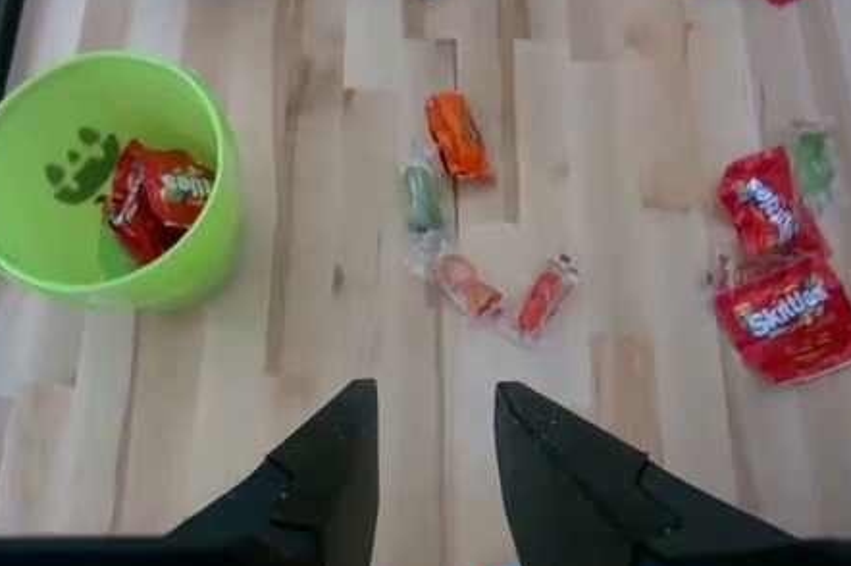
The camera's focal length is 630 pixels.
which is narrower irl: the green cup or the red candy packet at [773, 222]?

red candy packet

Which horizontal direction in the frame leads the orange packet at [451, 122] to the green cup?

left

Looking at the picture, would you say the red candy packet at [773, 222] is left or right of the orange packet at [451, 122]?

right

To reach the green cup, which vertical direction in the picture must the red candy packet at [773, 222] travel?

up

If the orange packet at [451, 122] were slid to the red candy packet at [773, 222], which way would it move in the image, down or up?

down

